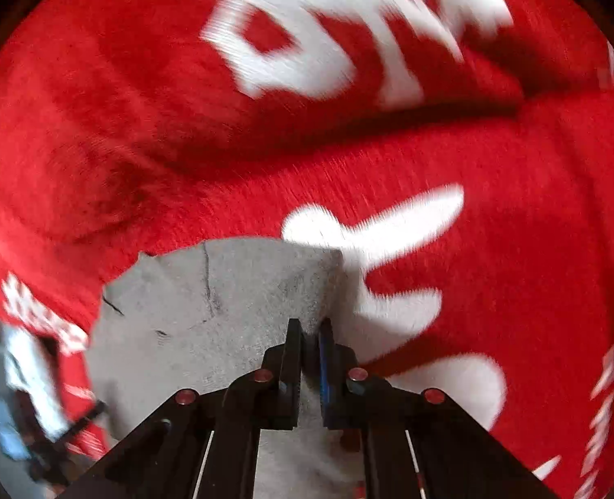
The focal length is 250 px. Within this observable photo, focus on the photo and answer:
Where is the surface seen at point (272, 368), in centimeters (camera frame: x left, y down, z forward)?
(1.4, 4.6, 8.9)

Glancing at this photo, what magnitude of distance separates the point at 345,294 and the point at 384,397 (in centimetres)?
8.0

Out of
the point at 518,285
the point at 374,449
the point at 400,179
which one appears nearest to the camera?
the point at 374,449

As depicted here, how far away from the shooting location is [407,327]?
0.124 m

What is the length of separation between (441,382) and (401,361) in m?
0.027

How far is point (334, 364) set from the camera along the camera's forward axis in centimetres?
8.8

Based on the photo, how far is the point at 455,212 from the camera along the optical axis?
0.128m

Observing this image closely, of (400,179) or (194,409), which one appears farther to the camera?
(400,179)

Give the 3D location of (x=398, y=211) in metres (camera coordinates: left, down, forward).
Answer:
(-0.055, -0.023, 0.142)

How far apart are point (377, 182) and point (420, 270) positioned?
0.197ft

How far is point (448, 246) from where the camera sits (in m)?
0.127

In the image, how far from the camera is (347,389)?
0.076 meters

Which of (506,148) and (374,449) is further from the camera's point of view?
(506,148)

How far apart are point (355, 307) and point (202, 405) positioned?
9.7 cm

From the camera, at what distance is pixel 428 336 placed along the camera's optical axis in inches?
4.64

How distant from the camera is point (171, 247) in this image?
20.8cm

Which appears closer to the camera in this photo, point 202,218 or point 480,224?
point 480,224

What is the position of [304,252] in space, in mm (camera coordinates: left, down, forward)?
(2, 2, 156)

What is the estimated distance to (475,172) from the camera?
0.125 meters

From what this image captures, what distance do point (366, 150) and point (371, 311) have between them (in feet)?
0.337

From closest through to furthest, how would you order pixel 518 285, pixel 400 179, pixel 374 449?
pixel 374 449
pixel 518 285
pixel 400 179

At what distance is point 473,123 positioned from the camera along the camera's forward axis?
0.415ft

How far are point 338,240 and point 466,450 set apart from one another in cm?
12.9
